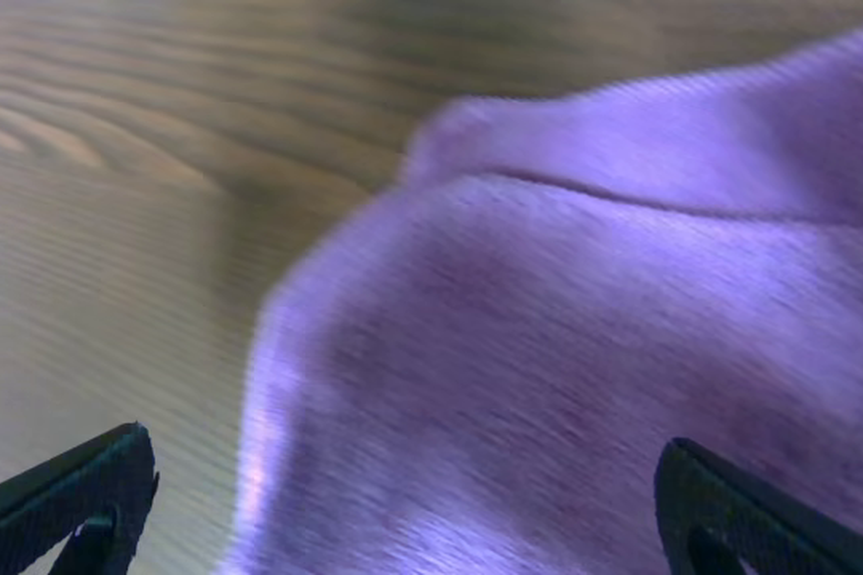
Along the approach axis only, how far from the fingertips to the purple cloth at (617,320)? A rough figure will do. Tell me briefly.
Roughly 5 centimetres.
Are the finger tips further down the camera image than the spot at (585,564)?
No.
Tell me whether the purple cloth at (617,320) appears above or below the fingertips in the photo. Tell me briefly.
In the photo, the purple cloth at (617,320) is above the fingertips.
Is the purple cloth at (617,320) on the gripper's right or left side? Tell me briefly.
Right.
